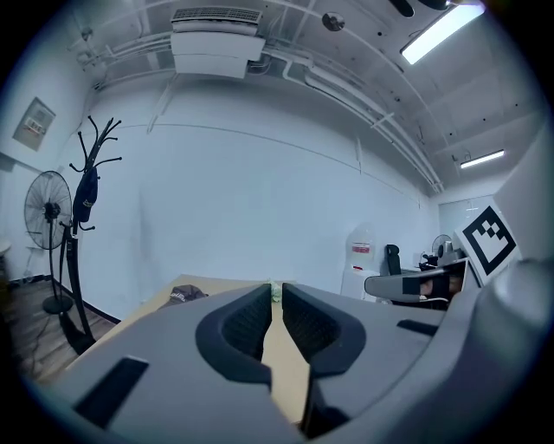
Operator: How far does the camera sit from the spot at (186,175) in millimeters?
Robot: Approximately 1107 mm
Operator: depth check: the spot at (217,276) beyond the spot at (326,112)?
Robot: No
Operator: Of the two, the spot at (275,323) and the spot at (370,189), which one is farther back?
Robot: The spot at (370,189)
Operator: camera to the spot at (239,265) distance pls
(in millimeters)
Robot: Approximately 1183 mm
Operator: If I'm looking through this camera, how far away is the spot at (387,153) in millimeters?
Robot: Approximately 2519 mm
